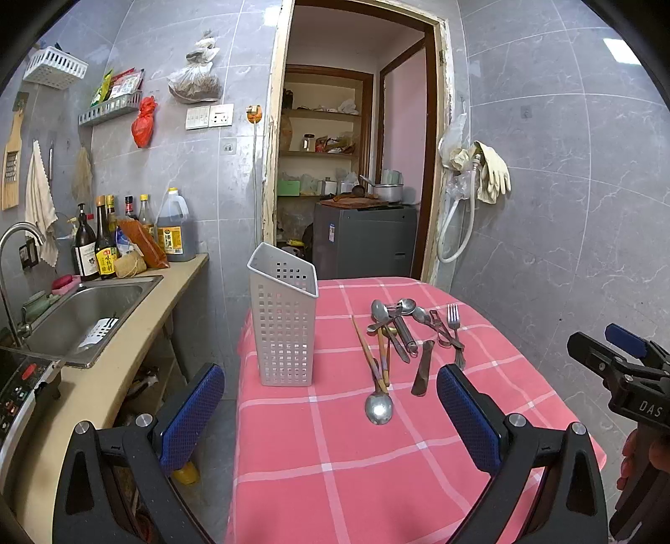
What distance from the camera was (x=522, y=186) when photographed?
67.0 centimetres

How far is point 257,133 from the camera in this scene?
0.738 metres

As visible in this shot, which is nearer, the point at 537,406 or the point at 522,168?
the point at 537,406

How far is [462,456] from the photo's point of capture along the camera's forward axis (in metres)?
0.212

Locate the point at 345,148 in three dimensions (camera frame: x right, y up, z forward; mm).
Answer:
(122, 1250, 2006)

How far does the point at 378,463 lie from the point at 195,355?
102.2 cm

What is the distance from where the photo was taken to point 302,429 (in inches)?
10.17

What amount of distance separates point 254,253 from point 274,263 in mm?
62

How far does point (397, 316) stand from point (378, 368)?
0.542ft

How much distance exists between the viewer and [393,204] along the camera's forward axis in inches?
56.34

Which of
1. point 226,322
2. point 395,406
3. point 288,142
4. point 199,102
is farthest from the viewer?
point 288,142

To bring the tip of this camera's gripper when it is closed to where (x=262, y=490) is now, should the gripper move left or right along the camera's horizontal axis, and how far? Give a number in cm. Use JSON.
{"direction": "left", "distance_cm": 6.3}

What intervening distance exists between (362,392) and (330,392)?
0.042 m

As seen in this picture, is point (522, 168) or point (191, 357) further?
point (191, 357)

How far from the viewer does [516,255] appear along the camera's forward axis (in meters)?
0.749

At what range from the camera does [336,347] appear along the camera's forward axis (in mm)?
421

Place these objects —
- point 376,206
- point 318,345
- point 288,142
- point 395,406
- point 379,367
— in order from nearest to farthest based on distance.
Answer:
point 395,406, point 379,367, point 318,345, point 376,206, point 288,142

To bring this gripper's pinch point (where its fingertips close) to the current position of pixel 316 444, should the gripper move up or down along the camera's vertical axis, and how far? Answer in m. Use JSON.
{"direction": "down", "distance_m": 0.127}

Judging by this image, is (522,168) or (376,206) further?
(376,206)

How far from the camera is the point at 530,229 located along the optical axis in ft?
2.199

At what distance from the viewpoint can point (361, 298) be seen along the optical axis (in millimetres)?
573

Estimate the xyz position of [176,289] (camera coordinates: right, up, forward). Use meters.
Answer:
(-0.386, 0.006, 0.564)

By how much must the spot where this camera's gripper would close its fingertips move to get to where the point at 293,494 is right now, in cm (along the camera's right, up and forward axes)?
(-3.4, -14.9, 4.9)

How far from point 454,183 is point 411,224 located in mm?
558

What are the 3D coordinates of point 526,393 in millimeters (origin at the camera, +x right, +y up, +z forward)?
(299, -155, 289)

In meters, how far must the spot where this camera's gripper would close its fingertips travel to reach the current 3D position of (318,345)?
0.300

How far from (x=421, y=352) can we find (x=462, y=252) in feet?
2.696
